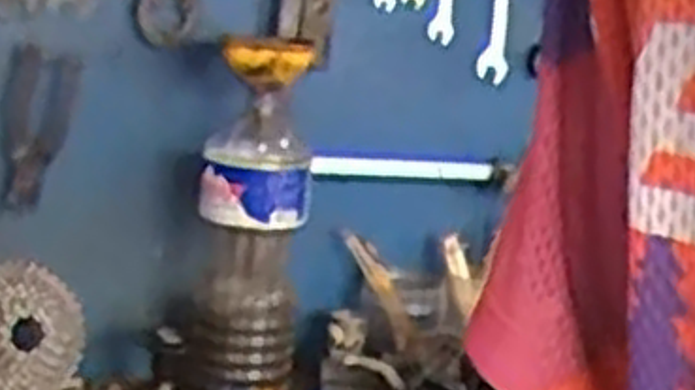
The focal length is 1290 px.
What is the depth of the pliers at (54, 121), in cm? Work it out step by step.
Opposite edges: (41, 49), (4, 209)
Real size across the line of sight ≈ 15.3 cm
Apparent size = √((41 − 4)² + (209 − 49)²) = 164 px
Depth = focal length × real size / apparent size = 1290 × 15.3 / 164 = 120.3 cm
